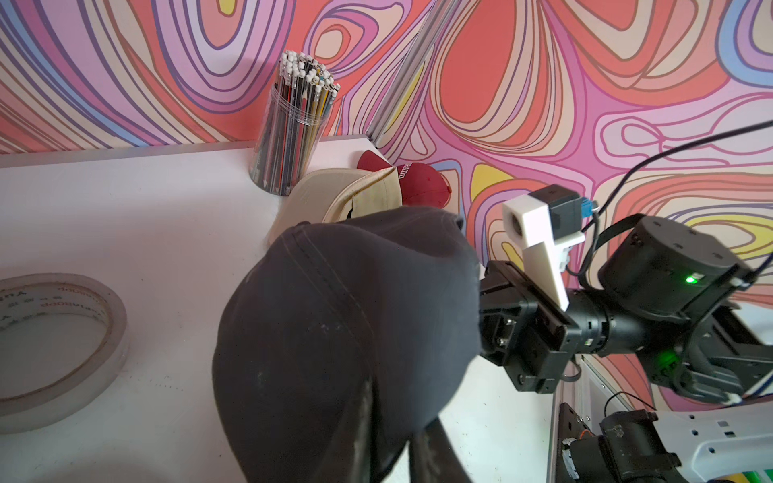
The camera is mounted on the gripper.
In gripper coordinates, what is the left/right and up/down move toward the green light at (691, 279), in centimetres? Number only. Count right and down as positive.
(+22.3, +2.8)
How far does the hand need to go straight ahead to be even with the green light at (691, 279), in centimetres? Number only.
10.2
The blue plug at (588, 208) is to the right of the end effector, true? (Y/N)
Y
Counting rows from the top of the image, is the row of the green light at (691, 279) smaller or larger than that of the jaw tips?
smaller
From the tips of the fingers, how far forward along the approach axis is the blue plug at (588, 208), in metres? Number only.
0.127
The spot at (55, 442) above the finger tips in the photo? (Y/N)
N
